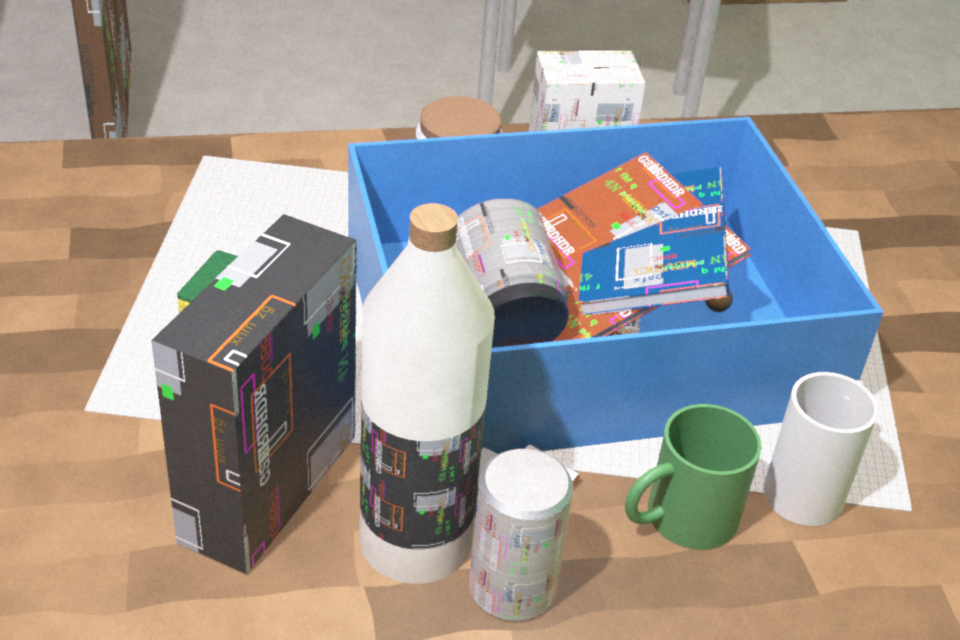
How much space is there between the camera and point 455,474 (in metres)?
0.93

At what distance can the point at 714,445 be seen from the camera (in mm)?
1066

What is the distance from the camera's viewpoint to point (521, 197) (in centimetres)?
130.8

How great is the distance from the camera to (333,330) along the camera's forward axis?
3.248ft

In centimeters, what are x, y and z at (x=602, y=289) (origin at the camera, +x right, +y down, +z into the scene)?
(10.6, -2.6, 114.6)

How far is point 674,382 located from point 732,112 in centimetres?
181.1

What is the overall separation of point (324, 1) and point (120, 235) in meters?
1.86

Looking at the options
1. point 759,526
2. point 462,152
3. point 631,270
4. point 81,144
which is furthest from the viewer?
point 81,144

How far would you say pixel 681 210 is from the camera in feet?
3.97

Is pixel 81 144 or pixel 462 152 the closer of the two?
pixel 462 152

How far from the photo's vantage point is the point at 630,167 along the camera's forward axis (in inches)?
49.65

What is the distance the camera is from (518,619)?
0.98m

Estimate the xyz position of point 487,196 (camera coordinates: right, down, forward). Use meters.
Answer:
(0.007, -0.121, 1.298)

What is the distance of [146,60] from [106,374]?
1.79 metres

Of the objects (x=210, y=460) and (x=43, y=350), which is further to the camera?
(x=43, y=350)

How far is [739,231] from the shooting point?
53.16 inches

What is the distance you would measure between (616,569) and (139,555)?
36.5 cm

